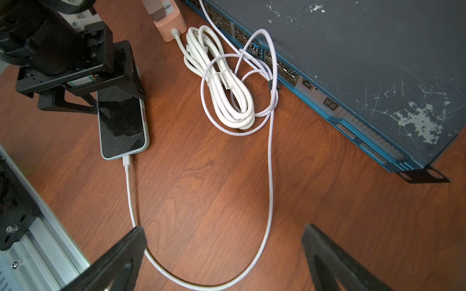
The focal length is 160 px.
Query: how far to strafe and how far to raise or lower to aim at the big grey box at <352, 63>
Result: Right 5.6 in, up 3.2 in.
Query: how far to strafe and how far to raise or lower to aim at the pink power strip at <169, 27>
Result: Left 4.2 in, up 5.2 in.
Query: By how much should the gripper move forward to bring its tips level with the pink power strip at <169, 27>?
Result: 11.1 in.
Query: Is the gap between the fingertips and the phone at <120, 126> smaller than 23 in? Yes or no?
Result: Yes.
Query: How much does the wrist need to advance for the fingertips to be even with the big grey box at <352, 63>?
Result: 5.8 in.
